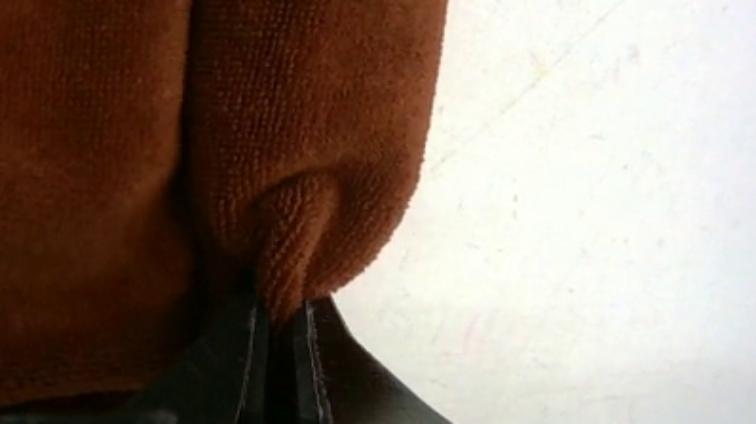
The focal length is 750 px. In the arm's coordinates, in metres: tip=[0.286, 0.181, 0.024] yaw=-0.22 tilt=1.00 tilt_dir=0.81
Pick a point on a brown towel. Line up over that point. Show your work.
Brown towel: pixel (56, 25)
Where the gripper would land: (254, 287)
Error right in the picture ~ -0.044 m
Error up in the picture ~ 0.050 m
Picture right, in the arm's axes = (cos(yaw), sin(yaw)) = (cos(-0.22), sin(-0.22)) = (0.976, -0.218)
Picture up, in the arm's axes = (-sin(yaw), cos(yaw)) = (0.218, 0.976)
Move = error right * picture right + error up * picture up = -0.044 * (0.976, -0.218) + 0.050 * (0.218, 0.976) = (-0.032, 0.058) m
New position = tip + move = (0.286, 0.181) + (-0.032, 0.058) = (0.254, 0.239) m
Length of the move = sqrt((-0.032)**2 + 0.058**2) = 0.066 m
Already lined up (within 0.02 m)? 0.066 >= 0.02, so no
